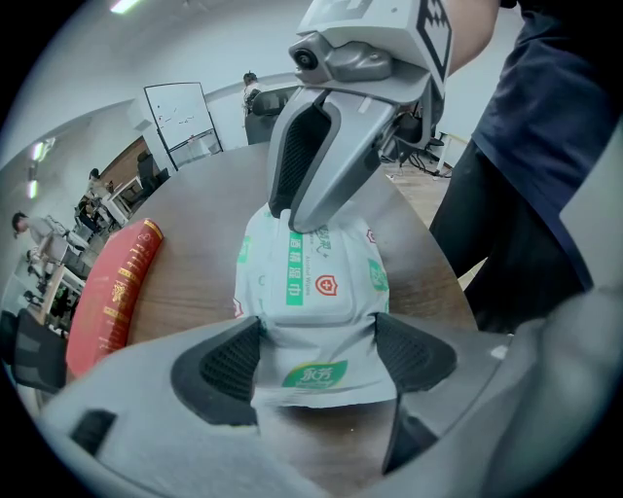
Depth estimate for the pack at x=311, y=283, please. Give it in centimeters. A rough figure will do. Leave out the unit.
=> 10
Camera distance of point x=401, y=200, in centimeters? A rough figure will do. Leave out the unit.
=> 23
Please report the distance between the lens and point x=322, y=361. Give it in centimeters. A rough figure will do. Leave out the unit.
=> 7
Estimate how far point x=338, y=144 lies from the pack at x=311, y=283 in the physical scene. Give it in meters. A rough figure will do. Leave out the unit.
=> 0.09
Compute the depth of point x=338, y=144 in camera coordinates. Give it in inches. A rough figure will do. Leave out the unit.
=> 3
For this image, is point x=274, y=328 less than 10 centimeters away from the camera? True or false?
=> true
